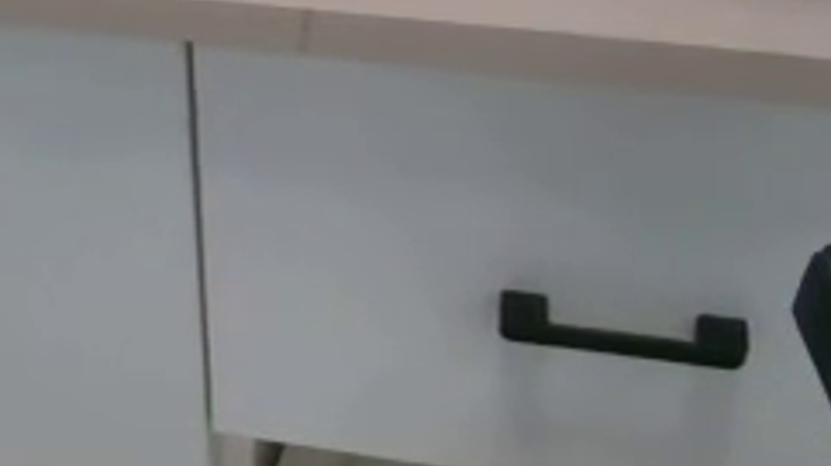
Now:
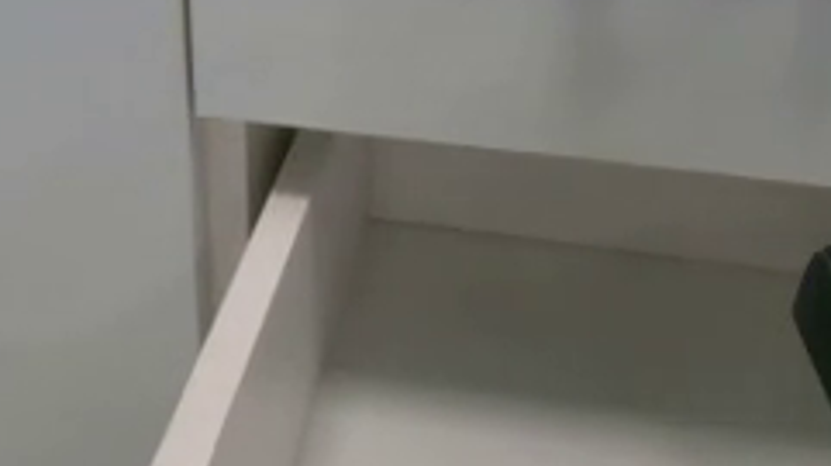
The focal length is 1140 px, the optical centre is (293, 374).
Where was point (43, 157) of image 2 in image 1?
[88, 453]
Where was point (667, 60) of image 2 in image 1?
[587, 423]
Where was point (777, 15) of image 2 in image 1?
[672, 400]
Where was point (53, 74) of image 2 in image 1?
[98, 400]
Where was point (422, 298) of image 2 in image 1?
out of view
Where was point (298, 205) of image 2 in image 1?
out of view
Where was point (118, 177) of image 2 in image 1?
out of view
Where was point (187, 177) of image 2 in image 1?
out of view
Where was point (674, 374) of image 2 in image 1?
out of view
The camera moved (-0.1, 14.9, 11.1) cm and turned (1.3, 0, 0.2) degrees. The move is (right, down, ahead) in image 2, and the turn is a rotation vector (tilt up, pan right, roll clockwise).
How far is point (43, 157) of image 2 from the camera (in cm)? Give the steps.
Same point in image 1: (88, 453)
Lens distortion: small
With the camera's turn undone = (88, 453) rotated by (-1.3, 0, -0.2) degrees = (88, 480)
Disparity in y = 480 - 157 = 323 px
Pixels from centre = 480 - 374 = 106 px
Depth = (focal length × move down - pixels from centre × move ahead) / disparity = (1140 × 14.9 - 106 × 11.1) / 323 = (16986 - 1176.6) / 323 = 15809.4 / 323 = 48.9 cm
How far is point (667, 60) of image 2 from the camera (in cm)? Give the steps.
Same point in image 1: (587, 423)
Lens distortion: small
With the camera's turn undone = (587, 423) rotated by (-1.3, 0, -0.2) degrees = (588, 448)
Disparity in y = 448 - 60 = 388 px
Pixels from centre = 448 - 374 = 74 px
Depth = (focal length × move down - pixels from centre × move ahead) / disparity = (1140 × 14.9 - 74 × 11.1) / 388 = (16986 - 821.4) / 388 = 16164.6 / 388 = 41.7 cm
